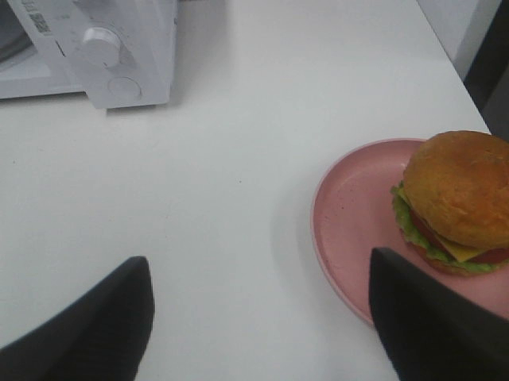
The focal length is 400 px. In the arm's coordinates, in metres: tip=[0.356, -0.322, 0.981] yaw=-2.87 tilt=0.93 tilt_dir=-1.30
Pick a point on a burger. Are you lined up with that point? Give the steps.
Burger: at (457, 202)
Going straight down, the gripper lands at: (248, 375)
Gap right in the image ≈ 0.156 m
Gap up in the image ≈ 0.106 m
Image right, in the arm's axes = (cos(yaw), sin(yaw)) = (cos(-2.87), sin(-2.87)) = (-0.963, -0.268)
Image up, in the arm's axes = (-sin(yaw), cos(yaw)) = (0.268, -0.963)
Move = gap right × image right + gap up × image up = 0.156 × (-0.963, -0.268) + 0.106 × (0.268, -0.963) = (-0.122, -0.144) m
New position = tip + move = (0.356, -0.322) + (-0.122, -0.144) = (0.234, -0.466) m
Distance to move = √((-0.122)² + (-0.144)²) = 0.189 m
Lined up (within 0.02 m)? 0.189 ≥ 0.02, so no
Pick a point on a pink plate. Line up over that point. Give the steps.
Pink plate: at (350, 230)
Going straight down, the gripper lands at: (248, 375)
Gap right in the image ≈ 0.099 m
Gap up in the image ≈ 0.123 m
Image right, in the arm's axes = (cos(yaw), sin(yaw)) = (cos(-2.87), sin(-2.87)) = (-0.963, -0.268)
Image up, in the arm's axes = (-sin(yaw), cos(yaw)) = (0.268, -0.963)
Move = gap right × image right + gap up × image up = 0.099 × (-0.963, -0.268) + 0.123 × (0.268, -0.963) = (-0.062, -0.145) m
New position = tip + move = (0.356, -0.322) + (-0.062, -0.145) = (0.294, -0.467) m
Distance to move = √((-0.062)² + (-0.145)²) = 0.158 m
Lined up to begin with (within 0.02 m)? 0.158 ≥ 0.02, so no
